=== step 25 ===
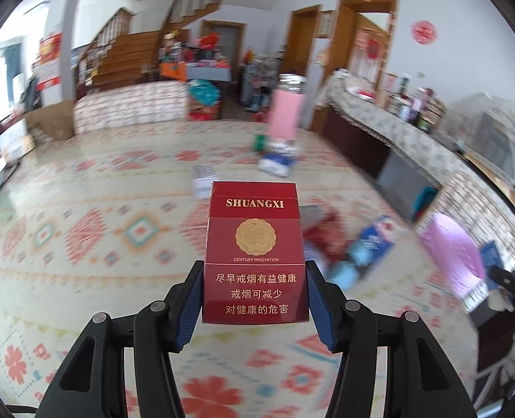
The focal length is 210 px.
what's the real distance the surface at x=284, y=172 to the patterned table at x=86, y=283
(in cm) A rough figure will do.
That's roughly 37cm.
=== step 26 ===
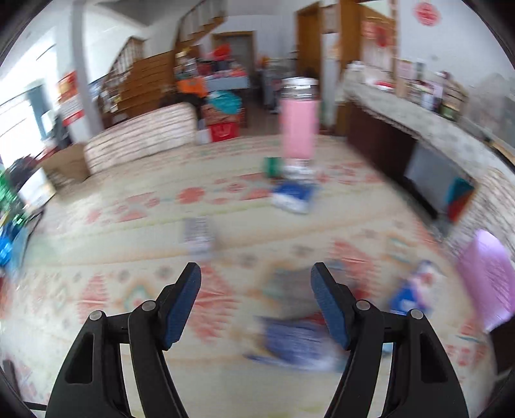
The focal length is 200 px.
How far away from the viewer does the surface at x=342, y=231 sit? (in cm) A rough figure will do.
Around 27cm.
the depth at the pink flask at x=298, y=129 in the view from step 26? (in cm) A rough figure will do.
Maybe 36cm.
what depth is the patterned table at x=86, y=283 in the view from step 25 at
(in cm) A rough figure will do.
That's 17cm.
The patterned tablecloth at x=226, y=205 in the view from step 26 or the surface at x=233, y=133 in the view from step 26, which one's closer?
The patterned tablecloth at x=226, y=205 in the view from step 26 is closest.
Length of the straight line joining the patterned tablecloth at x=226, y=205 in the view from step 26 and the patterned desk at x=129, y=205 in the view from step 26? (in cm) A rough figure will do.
Estimated: 21cm.
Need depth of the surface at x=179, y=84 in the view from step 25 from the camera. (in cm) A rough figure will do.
It's 58cm away.
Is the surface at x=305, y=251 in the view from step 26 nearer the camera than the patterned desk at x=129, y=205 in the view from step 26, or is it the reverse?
The surface at x=305, y=251 in the view from step 26, by the look of it.
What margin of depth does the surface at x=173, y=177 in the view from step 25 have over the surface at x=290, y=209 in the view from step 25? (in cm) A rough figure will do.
About 23cm further away.
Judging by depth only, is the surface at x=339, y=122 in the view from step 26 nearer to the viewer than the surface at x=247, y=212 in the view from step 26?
no
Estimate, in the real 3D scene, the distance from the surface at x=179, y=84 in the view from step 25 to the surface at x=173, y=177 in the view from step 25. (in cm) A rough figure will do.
roughly 44cm
